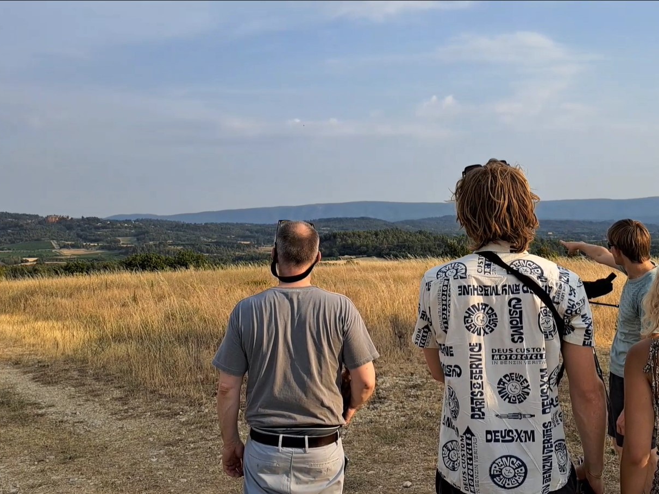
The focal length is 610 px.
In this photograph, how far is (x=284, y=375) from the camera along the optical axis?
103 inches

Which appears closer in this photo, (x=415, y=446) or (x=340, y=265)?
(x=415, y=446)

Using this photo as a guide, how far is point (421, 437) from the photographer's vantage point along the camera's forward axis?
555 centimetres

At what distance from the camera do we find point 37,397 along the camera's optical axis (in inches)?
304

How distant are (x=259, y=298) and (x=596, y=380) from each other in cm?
135

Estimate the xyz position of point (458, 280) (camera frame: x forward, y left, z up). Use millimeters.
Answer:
(2072, -444, -117)

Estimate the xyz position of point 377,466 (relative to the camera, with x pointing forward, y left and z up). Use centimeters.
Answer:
(497, -40, -180)

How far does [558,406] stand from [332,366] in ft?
3.15

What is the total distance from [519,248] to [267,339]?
1.11 meters

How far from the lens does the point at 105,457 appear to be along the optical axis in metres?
5.53

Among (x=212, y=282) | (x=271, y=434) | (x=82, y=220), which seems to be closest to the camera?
(x=271, y=434)

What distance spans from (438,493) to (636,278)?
219cm

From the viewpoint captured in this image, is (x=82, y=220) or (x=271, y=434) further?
(x=82, y=220)

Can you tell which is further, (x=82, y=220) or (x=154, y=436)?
(x=82, y=220)

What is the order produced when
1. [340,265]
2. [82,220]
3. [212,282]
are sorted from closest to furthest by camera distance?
[212,282]
[340,265]
[82,220]

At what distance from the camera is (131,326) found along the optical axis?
1075cm

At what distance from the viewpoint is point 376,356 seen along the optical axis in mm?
2799

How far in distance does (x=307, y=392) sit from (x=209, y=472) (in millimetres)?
2859

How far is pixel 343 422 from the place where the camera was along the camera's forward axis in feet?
8.97

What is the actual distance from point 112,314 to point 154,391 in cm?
540

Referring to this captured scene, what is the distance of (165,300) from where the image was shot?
12.5 meters

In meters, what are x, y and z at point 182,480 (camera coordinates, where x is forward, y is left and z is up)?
(4.91, 1.16, -1.86)

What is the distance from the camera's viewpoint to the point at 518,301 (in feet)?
6.59
